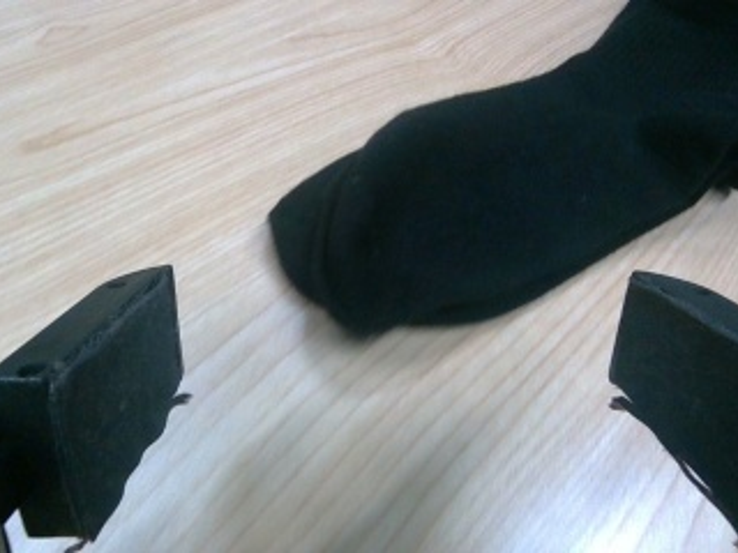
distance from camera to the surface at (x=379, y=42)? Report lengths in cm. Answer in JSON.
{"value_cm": 23.1}
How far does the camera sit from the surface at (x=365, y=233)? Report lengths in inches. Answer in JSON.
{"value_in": 5.8}
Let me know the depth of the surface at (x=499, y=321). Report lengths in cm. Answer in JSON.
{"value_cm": 15.5}
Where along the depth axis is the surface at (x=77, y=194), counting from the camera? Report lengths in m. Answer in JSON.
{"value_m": 0.162}
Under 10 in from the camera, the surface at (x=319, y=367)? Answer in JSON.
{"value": true}
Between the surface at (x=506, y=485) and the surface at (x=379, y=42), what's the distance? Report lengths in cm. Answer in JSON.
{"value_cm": 19.4}
